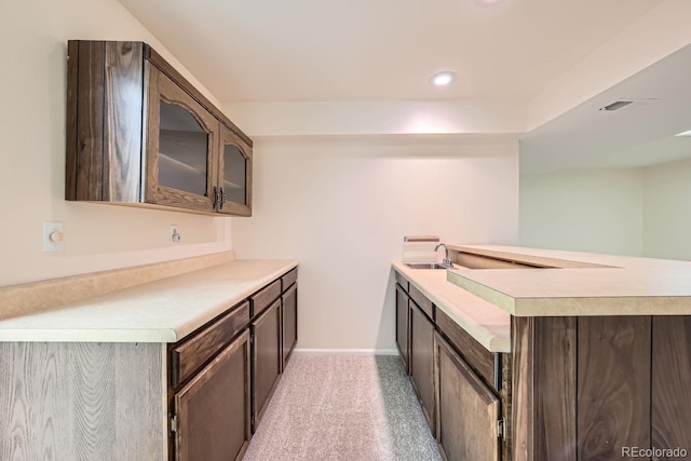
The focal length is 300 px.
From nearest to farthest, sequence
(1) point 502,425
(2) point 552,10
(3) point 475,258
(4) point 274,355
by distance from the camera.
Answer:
(1) point 502,425 → (2) point 552,10 → (4) point 274,355 → (3) point 475,258

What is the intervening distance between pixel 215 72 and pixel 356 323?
2327mm

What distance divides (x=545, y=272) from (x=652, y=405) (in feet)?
1.47

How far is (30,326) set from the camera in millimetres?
861

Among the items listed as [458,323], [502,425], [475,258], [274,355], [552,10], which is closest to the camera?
[502,425]

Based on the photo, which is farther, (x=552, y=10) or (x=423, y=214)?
(x=423, y=214)

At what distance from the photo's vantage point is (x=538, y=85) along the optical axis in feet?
7.53

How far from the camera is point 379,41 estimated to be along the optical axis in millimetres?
1769

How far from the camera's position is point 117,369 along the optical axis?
0.86m

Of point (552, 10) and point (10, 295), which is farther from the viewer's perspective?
point (552, 10)

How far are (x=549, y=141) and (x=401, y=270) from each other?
1.95 metres

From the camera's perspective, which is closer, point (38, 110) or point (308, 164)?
point (38, 110)

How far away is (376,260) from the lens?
2.81 m

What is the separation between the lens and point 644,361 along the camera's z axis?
80 cm

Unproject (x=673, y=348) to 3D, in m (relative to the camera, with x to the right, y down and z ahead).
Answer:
(0.87, 0.31, 0.80)

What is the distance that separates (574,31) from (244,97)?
89.8 inches

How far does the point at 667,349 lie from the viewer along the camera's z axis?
80cm

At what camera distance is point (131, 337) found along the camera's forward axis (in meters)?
0.84

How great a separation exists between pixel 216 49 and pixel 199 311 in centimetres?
165

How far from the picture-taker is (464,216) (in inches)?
111

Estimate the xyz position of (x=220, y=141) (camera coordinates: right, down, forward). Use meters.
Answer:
(-0.80, -0.57, 1.95)

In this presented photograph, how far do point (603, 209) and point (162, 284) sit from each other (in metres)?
5.93

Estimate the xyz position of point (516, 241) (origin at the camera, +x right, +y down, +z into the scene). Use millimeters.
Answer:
(1591, 100, 2818)
